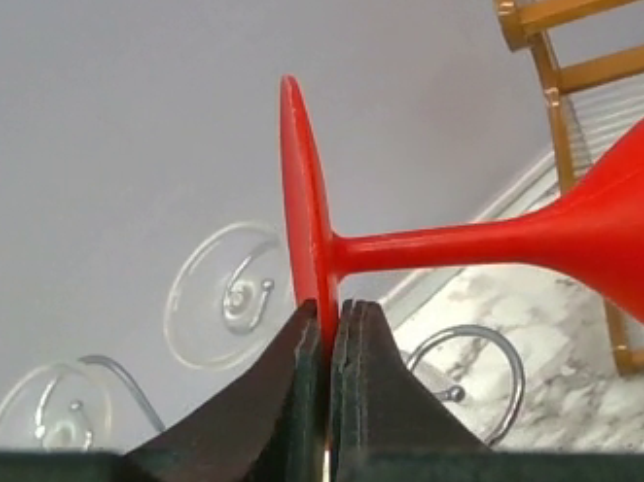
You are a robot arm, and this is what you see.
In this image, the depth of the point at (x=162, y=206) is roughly 57 cm.
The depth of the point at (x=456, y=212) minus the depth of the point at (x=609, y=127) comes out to 14 cm.
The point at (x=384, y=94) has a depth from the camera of 61 cm.
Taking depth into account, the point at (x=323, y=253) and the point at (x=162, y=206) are 44 cm apart.
